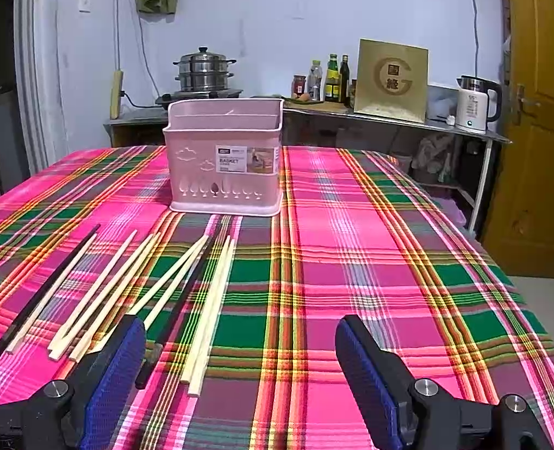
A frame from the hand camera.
camera distance: the spot at <363, 296> less than the spot at <469, 174>?
(a) Yes
(b) No
a

Tell me the distance between the camera and the spot at <233, 268>.
(a) 31.4 cm
(b) 55.9 cm
a

What depth does the camera see the spot at <173, 101> at?
(a) 134.8 cm
(b) 271.9 cm
a

What's the camera's distance to the spot at <478, 341>?
(a) 22.7 cm
(b) 5.6 cm
(c) 9.0 cm
(d) 14.3 cm
a

Looking at this photo, what's the depth of the spot at <117, 154>?
(a) 141.5 cm
(b) 35.4 cm
(c) 70.8 cm
c

Is the spot at <143, 57> in excess of 70 cm from the lens?
(a) No
(b) Yes
b

